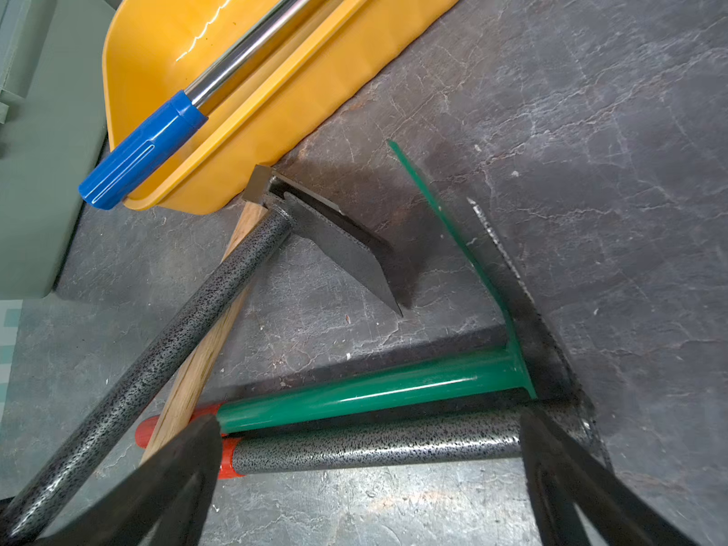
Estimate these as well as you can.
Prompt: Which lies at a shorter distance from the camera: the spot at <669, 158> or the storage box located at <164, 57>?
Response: the spot at <669, 158>

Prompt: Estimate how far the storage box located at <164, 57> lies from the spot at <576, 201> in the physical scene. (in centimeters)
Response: 44.8 centimeters

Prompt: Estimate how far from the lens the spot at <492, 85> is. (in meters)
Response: 0.202 meters

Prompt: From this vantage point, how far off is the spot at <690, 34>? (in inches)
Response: 6.2 inches

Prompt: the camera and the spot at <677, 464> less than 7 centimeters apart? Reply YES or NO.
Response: NO

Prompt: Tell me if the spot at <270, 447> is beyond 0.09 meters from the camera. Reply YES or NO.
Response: YES

